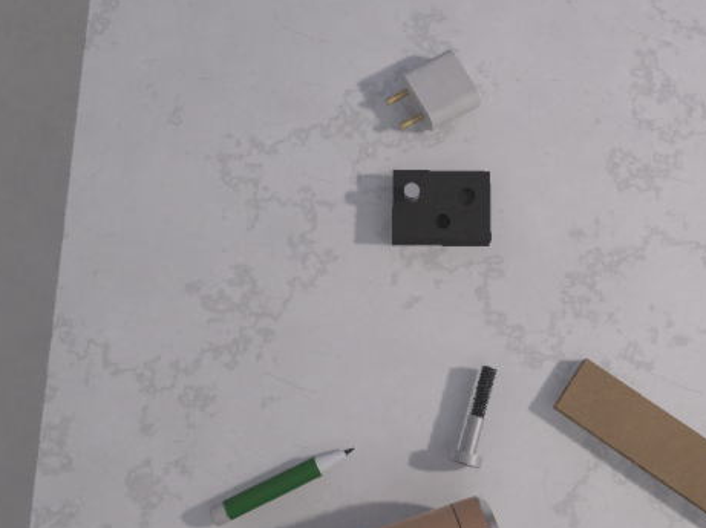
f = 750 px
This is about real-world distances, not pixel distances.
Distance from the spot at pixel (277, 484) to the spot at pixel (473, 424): 12cm
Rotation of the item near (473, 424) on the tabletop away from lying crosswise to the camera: 73 deg
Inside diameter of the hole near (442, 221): 1cm
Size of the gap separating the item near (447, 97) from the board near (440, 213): 3cm
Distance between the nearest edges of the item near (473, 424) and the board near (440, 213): 7cm
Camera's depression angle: 76 deg
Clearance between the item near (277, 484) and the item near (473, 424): 5cm
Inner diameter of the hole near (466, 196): 1cm
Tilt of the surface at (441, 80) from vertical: 90 deg
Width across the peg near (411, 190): 1cm
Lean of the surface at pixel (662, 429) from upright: 90 deg
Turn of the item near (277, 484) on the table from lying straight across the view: 25 deg
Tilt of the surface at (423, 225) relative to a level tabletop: 0 deg
